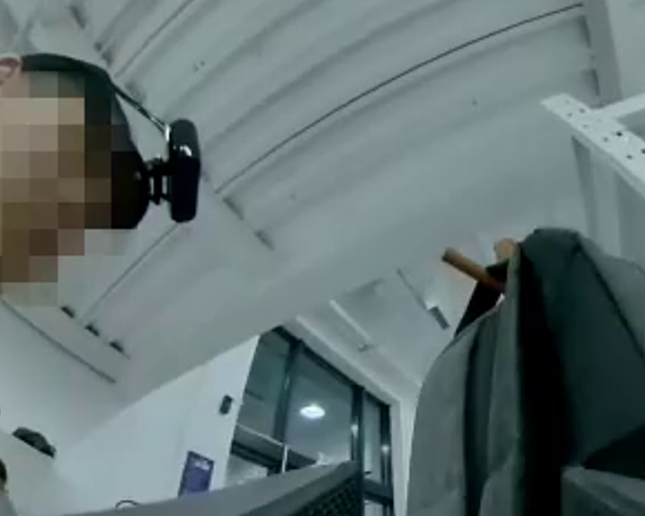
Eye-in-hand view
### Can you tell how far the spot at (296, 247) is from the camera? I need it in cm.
Looks like 173cm.

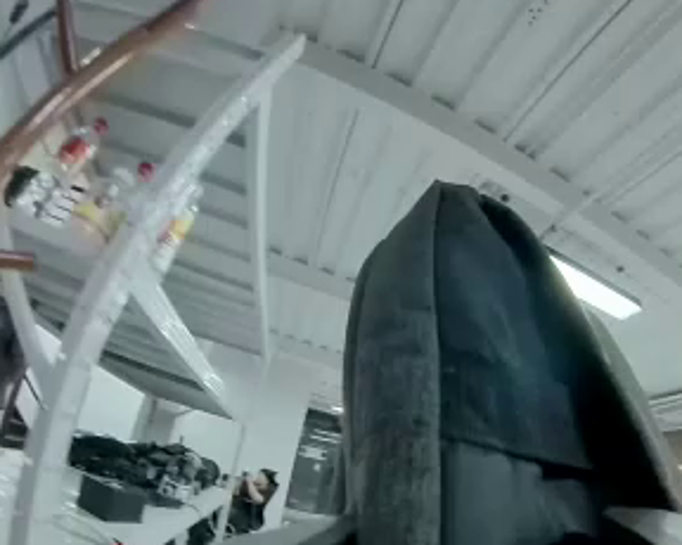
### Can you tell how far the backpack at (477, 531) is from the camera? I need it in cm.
Looks like 8cm.

